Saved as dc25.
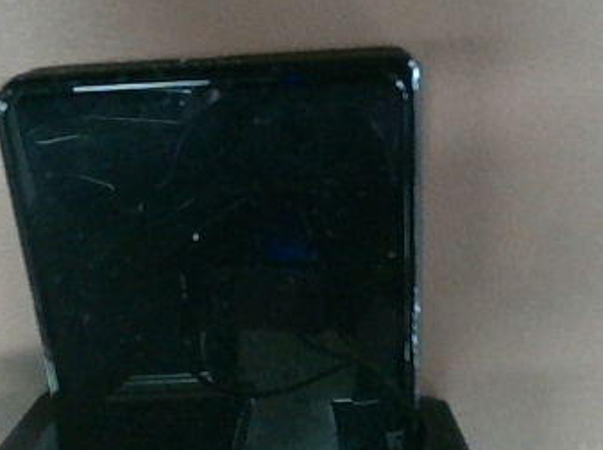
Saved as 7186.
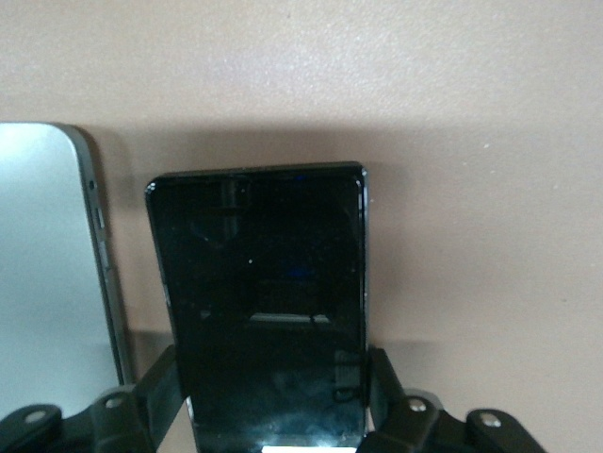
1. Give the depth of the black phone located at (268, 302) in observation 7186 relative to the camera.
13cm
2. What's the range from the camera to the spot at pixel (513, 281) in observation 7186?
14cm
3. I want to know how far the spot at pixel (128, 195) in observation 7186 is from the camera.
14cm
